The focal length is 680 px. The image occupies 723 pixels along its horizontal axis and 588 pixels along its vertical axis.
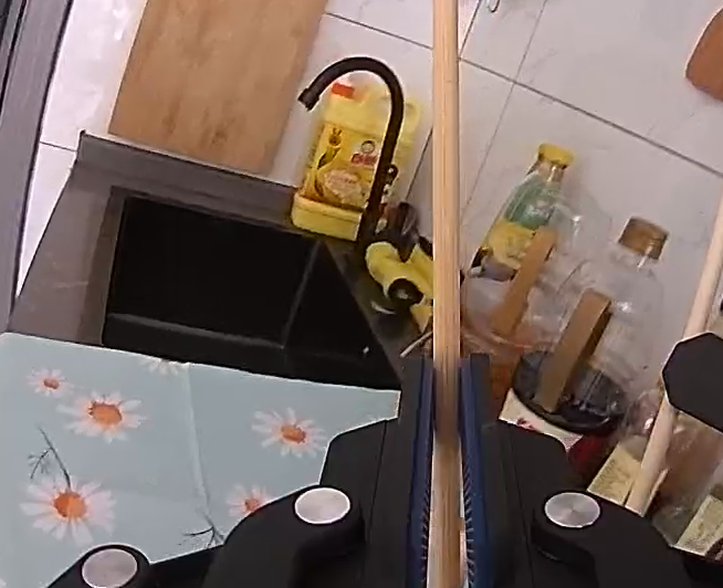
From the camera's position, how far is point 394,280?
86.5cm

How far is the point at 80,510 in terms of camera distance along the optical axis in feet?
1.31

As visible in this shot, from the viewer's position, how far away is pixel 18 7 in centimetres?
84.6

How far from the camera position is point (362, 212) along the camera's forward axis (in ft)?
3.32

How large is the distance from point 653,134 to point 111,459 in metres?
0.56

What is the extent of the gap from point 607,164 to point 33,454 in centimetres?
59.3

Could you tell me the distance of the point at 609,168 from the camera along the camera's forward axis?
663mm

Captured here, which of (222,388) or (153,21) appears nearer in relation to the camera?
(222,388)

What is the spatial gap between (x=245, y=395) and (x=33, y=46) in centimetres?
65.0

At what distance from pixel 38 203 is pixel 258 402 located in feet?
2.05

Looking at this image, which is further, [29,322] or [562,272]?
[562,272]

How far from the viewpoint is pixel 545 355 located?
1.762ft

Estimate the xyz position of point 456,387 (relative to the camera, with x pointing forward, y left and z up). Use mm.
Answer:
(122, -17, -17)

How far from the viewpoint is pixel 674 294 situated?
0.56m

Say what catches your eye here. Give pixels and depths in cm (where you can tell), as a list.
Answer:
- upright wooden chopstick [444, 151]
- cutting board [227, 30]: 91.1 cm

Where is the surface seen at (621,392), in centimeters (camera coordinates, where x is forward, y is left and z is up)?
(50.9, -20.2, -8.2)

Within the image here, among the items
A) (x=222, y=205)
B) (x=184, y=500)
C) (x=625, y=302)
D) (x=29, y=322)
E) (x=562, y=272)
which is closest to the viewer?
(x=184, y=500)

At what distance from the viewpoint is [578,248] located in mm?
629
